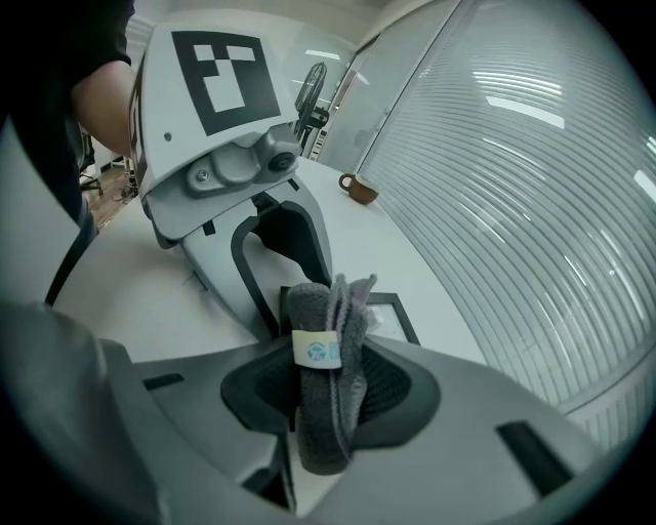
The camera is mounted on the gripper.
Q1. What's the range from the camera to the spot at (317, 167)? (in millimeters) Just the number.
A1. 585

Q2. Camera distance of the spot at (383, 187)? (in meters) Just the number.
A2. 0.589

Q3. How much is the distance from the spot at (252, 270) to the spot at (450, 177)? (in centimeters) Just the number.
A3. 51.3

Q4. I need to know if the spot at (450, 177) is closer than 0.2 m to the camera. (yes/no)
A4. No.

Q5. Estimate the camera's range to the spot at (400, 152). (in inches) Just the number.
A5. 20.4

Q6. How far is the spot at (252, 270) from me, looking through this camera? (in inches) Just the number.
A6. 6.0

